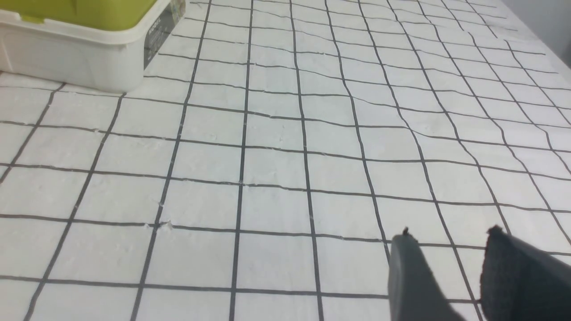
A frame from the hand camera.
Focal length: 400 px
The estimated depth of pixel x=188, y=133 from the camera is 34 cm.
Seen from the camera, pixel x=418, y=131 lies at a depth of 40 cm.
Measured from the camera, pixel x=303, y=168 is 33 cm away.
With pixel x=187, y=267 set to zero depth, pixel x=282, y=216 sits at 4 cm.
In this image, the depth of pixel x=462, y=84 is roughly 49 cm.
